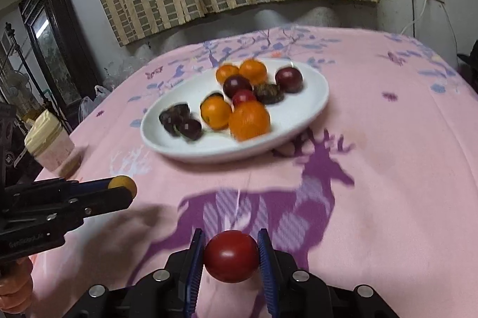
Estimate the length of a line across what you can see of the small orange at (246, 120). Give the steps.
True span ≈ 4.3 cm
Edges: (229, 126), (269, 113)
Apparent span = √((269 − 229)² + (126 − 113)²) = 42 px
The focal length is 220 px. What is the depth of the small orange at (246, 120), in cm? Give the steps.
Distance = focal length × true span ÷ apparent span = 220 × 4.3 ÷ 42 = 22.5 cm
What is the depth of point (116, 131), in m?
0.363
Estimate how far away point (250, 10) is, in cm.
81.1
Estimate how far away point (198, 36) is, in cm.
98.8
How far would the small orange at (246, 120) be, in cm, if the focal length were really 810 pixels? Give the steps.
Distance = focal length × true span ÷ apparent span = 810 × 4.3 ÷ 42 = 82.9 cm
